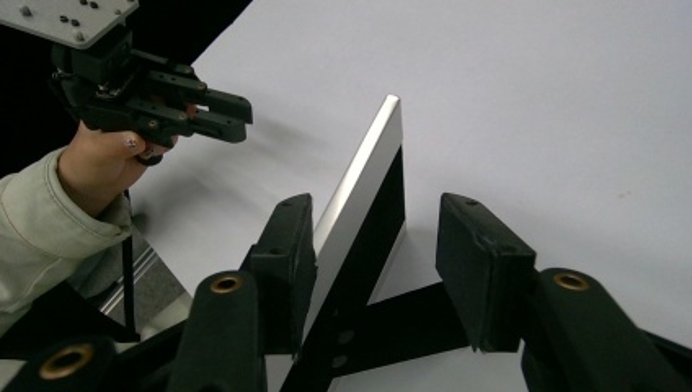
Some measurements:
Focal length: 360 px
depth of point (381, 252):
0.210 m
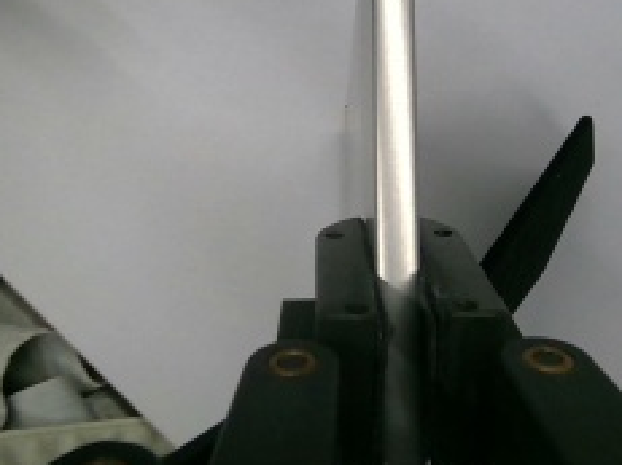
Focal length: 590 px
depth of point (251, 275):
0.248 m
